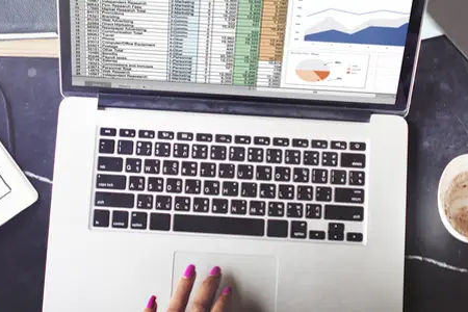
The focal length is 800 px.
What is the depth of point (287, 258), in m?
0.791
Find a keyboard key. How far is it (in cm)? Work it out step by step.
Location: (218, 225)
Endpoints: (173, 222), (264, 229)
Size in pixels = √((264 − 173)² + (229 − 222)²) = 91 px
True size ≈ 9.1 cm
Depth = focal length × true size ÷ size in pixels = 800 × 9.1 ÷ 91 = 80.0 cm
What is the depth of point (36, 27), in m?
0.841
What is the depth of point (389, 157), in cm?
81.3
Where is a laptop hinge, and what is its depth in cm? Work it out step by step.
Location: (232, 107)
Endpoints: (97, 99), (369, 115)
Size in pixels = √((369 − 97)² + (115 − 99)²) = 272 px
True size ≈ 28.3 cm
Depth = focal length × true size ÷ size in pixels = 800 × 28.3 ÷ 272 = 83.2 cm
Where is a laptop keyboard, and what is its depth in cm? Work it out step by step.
Location: (230, 184)
Endpoints: (97, 178), (365, 192)
Size in pixels = √((365 − 97)² + (192 − 178)²) = 268 px
True size ≈ 26.9 cm
Depth = focal length × true size ÷ size in pixels = 800 × 26.9 ÷ 268 = 80.3 cm
